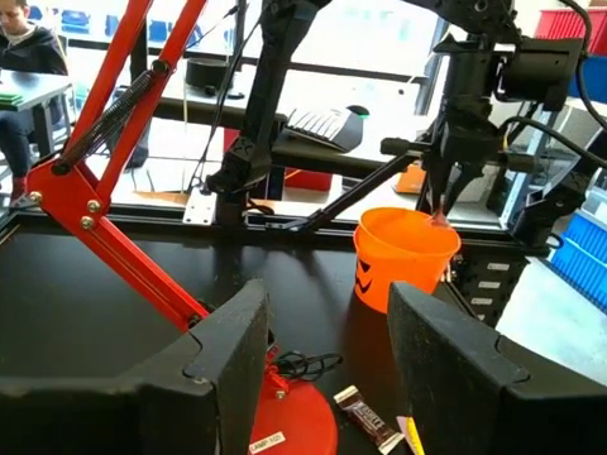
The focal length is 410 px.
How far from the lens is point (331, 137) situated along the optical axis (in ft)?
3.682

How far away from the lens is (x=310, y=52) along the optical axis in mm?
3360

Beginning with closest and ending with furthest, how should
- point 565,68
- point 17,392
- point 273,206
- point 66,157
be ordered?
point 17,392
point 66,157
point 565,68
point 273,206

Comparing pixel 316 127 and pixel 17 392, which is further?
pixel 316 127

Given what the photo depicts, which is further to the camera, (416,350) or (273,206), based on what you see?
(273,206)

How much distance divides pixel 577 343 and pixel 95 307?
2195 millimetres

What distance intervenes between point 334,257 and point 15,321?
479 mm

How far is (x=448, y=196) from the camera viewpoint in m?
0.543

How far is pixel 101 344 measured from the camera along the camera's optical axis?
0.461 metres

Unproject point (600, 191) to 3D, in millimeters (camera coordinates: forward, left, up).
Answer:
(2633, -1829, 222)

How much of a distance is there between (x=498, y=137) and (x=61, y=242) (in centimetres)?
63.6

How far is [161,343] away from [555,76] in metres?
0.534

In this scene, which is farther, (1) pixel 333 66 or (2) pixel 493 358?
(1) pixel 333 66

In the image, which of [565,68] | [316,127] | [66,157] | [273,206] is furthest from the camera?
[316,127]

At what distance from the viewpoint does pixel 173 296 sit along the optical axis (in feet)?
1.007

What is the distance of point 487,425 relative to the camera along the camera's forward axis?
0.062m

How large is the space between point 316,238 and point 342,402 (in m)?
0.358

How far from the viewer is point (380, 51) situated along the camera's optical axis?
339.9 centimetres

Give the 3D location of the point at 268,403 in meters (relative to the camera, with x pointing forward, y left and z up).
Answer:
(0.397, 0.035, -0.173)

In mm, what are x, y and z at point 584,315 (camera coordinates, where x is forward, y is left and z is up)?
(2224, -1473, -463)

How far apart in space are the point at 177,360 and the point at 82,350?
467mm

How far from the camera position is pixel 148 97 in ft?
0.799

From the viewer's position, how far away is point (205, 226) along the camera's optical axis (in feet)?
2.365
